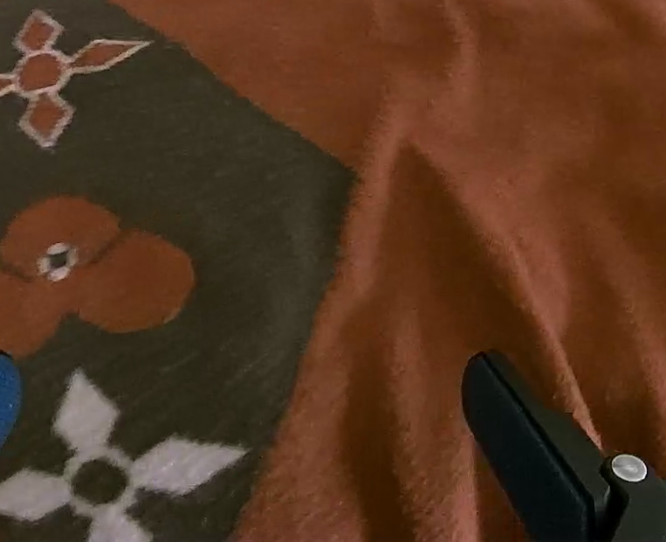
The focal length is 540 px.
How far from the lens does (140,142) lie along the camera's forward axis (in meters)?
0.148

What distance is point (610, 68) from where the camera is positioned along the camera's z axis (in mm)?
182

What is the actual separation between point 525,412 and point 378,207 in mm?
78

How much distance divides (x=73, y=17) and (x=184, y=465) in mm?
150

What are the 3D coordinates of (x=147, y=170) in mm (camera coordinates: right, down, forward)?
(-53, -28, 146)

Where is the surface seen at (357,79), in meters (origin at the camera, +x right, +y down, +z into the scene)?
(0.009, -0.061, 0.166)

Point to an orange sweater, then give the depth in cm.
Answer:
[427,47], 17.5 cm

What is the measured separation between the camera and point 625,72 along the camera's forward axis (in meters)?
0.182

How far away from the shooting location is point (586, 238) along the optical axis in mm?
163

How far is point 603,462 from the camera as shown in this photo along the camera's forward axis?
0.079 m

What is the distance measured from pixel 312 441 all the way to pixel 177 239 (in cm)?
6.4

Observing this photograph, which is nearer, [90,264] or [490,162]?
[90,264]

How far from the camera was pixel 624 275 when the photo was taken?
0.519ft

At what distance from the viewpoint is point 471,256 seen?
5.85 inches

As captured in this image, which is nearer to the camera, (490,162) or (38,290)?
(38,290)

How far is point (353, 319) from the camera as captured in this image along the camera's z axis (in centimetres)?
14.2

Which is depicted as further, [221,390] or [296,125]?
[296,125]

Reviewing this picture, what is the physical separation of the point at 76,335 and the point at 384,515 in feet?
0.301
